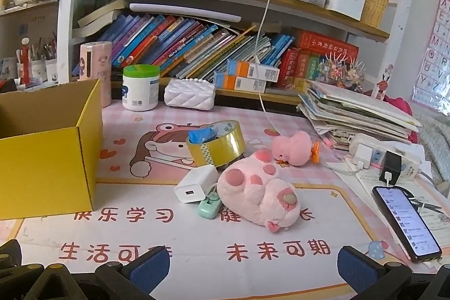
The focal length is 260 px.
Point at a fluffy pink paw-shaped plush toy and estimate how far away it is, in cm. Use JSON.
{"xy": [250, 189], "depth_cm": 30.5}
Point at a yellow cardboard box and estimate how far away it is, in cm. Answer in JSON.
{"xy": [43, 137], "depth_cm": 21.3}
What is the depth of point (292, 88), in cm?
80.3
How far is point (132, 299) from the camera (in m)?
0.07
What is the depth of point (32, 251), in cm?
21.7
